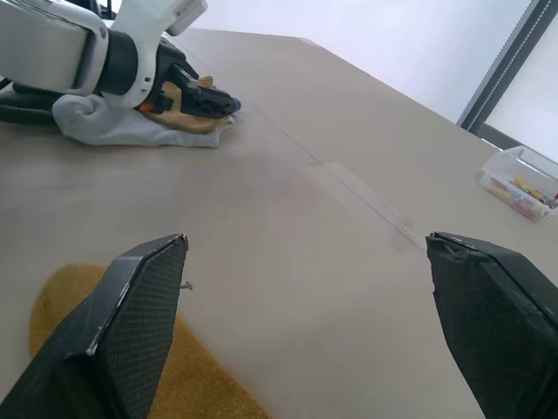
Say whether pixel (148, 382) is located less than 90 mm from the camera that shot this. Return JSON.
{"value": true}

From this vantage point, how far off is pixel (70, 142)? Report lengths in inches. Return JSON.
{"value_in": 12.0}

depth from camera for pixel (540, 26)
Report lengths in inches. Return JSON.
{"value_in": 26.6}

